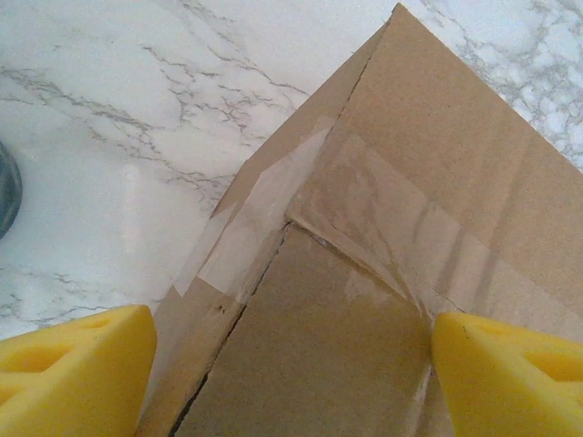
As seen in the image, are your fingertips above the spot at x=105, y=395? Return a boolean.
True.
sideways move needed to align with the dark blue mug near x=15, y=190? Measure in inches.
About 5.6in left.
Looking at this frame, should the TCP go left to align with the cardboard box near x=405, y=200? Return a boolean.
false
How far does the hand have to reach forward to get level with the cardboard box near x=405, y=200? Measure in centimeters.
Approximately 0.9cm.
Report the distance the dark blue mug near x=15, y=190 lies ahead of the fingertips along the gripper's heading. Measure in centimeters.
I'd say 9.2cm.
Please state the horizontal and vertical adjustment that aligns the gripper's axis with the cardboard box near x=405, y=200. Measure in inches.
Go 1.0in right and 1.3in up.
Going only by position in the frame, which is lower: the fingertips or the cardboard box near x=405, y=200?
The fingertips are lower in the frame.
